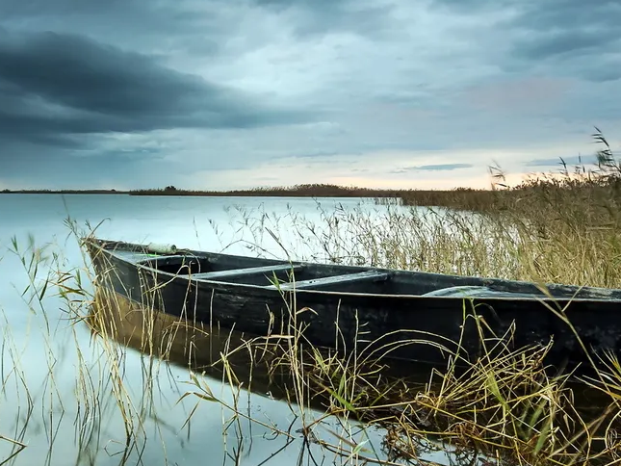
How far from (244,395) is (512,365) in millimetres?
2673

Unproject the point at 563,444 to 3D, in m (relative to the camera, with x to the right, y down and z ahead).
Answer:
(1.50, 1.25, 4.09)

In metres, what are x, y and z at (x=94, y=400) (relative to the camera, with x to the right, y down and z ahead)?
(-1.72, 1.32, 5.18)

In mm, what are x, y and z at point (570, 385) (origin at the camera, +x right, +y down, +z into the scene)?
(2031, 1190, 5354)

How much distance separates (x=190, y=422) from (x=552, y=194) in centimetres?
823

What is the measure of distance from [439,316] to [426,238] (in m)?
6.23

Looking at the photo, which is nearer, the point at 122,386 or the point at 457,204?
the point at 122,386

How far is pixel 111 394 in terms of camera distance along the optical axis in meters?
5.86

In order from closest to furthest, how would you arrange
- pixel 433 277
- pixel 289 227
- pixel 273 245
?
pixel 433 277, pixel 273 245, pixel 289 227

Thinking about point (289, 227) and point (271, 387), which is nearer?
point (271, 387)

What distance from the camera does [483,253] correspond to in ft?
32.5

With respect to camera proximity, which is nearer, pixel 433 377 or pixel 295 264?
pixel 433 377

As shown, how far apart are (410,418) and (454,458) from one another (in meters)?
0.72

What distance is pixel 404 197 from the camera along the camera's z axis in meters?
31.3

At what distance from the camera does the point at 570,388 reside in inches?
206

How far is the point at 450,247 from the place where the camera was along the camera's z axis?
10.3 metres

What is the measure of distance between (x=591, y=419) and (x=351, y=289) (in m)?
2.82

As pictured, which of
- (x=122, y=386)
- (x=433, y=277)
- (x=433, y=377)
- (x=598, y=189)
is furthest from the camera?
(x=598, y=189)

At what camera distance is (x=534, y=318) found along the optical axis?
475 centimetres

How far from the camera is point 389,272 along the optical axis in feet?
24.6

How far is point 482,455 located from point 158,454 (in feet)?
7.21

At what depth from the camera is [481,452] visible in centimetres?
431

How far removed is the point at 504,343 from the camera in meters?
4.75
